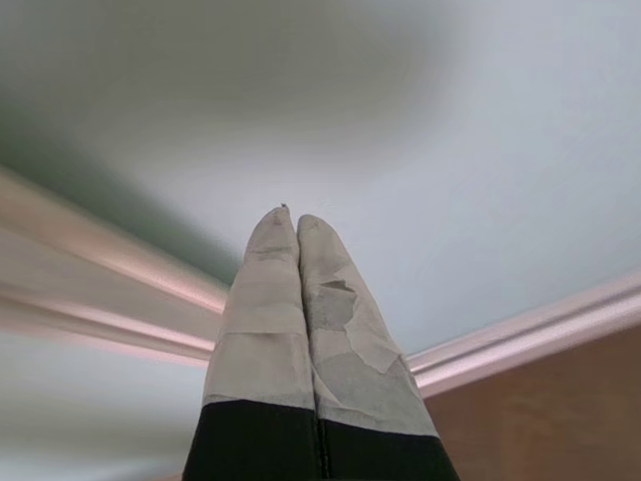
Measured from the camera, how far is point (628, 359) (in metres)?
0.80

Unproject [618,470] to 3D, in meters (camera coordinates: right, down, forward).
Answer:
(0.396, 0.311, 0.748)

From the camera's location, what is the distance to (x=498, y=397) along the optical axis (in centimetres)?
80.3

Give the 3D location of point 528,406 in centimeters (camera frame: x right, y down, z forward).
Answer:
(29.6, 24.2, 79.4)

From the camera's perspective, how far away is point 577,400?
0.79 meters

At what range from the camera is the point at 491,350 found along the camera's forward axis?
75.1cm

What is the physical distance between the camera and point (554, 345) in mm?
787

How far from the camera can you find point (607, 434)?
2.519ft

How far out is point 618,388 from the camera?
0.79 m

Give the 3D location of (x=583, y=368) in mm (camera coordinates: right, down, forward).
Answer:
(373, 186, 801)

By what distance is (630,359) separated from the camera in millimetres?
797

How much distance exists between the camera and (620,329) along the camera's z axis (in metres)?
0.81
